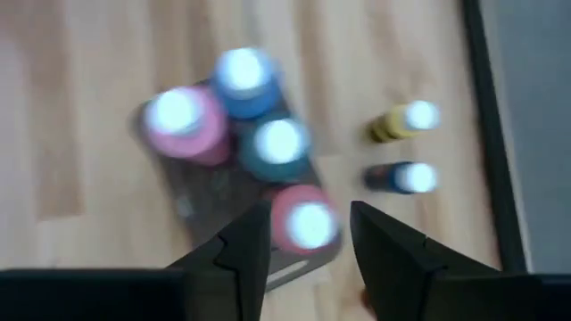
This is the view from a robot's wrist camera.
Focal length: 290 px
If the pink bottle near (185,116) and the yellow paint bottle near (411,119) are sorted by x with reverse=False, which ends up last, the yellow paint bottle near (411,119) or the pink bottle near (185,116)?
A. the yellow paint bottle B. the pink bottle
A
Suppose the pink bottle near (185,116) and the yellow paint bottle near (411,119) were shifted, keeping their distances from the camera, so it looked straight through both. Which would be in front, the yellow paint bottle near (411,119) or the pink bottle near (185,116)?
A. the pink bottle B. the yellow paint bottle
A
With x counting up from the image's left edge, would assigning the yellow paint bottle near (411,119)'s x to the pink bottle near (185,116) by mistake give an x that is too large or too small?
A. too large B. too small
A
